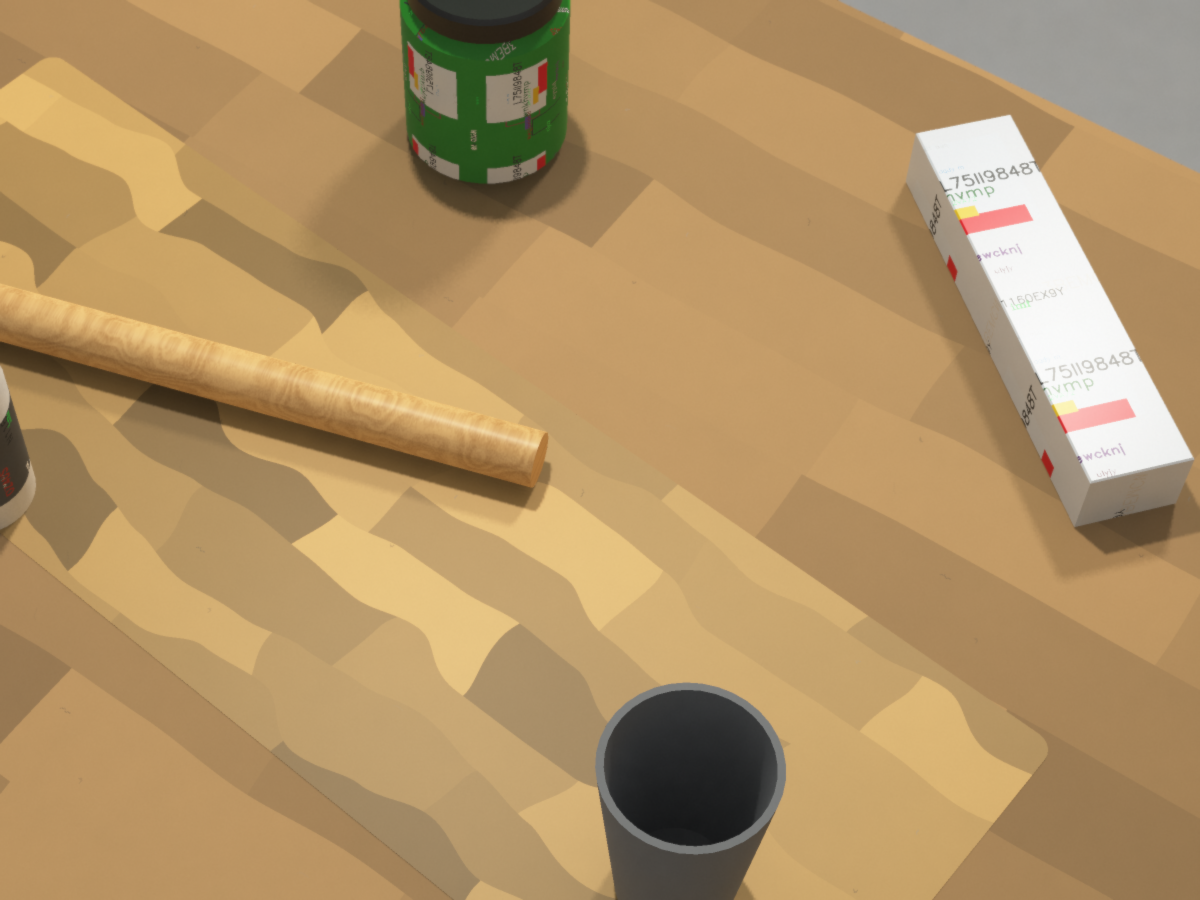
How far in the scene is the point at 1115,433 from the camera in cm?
95.9

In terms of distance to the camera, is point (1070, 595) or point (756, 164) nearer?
point (1070, 595)

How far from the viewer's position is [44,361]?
39.61 inches

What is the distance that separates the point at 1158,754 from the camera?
35.83 inches

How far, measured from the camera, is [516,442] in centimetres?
95.7

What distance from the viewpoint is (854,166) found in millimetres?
1089

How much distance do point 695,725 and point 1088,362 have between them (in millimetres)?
272

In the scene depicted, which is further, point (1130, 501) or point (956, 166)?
point (956, 166)

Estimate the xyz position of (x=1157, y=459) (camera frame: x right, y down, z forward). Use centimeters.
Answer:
(23.5, 0.4, 95.2)

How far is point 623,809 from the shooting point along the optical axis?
33.34 inches

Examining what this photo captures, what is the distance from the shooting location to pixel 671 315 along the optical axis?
1.033 meters

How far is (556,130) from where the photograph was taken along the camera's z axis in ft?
3.498

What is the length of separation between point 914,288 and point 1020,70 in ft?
4.215

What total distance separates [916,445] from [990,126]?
16.9 cm

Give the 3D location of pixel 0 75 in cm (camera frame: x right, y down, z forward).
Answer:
(-29.4, -18.3, 110.6)

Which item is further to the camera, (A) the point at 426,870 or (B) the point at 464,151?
(B) the point at 464,151

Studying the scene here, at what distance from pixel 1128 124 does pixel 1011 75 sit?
4.97 inches
